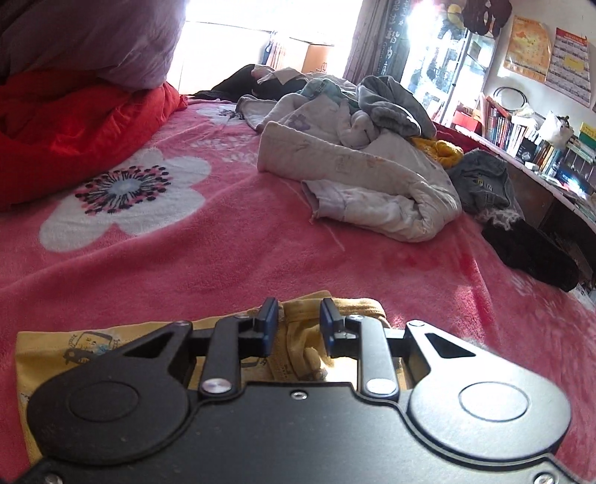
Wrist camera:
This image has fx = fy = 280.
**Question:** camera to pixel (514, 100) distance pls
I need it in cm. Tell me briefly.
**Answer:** Pixel (514, 100) has a depth from the camera of 118.3 centimeters.

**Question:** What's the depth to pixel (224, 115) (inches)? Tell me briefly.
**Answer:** Pixel (224, 115) has a depth from the camera of 22.7 inches.

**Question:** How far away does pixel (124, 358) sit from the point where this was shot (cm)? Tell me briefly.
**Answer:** From the viewpoint of this photo, pixel (124, 358) is 6.4 centimeters away.

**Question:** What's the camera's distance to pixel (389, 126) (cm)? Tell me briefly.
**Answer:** The distance between the lens and pixel (389, 126) is 42.8 centimeters.

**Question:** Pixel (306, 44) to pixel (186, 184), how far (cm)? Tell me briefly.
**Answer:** The straight-line distance between pixel (306, 44) and pixel (186, 184) is 327.0 centimeters.

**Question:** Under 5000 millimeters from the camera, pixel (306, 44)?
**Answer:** Yes

